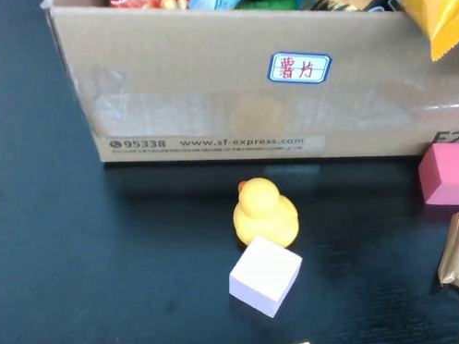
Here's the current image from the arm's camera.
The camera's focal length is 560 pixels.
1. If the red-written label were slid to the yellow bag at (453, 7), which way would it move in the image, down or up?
Up
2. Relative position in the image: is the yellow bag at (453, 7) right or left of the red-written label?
Right
